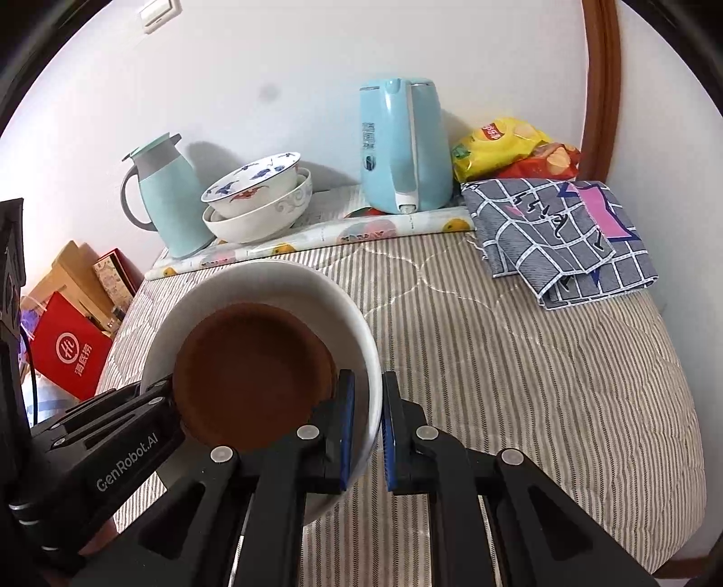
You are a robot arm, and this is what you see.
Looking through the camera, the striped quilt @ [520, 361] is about 0.239 metres away.
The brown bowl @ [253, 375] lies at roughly 0.120 metres from the camera.
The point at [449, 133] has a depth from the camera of 0.428 metres.
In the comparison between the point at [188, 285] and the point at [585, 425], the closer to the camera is the point at [585, 425].
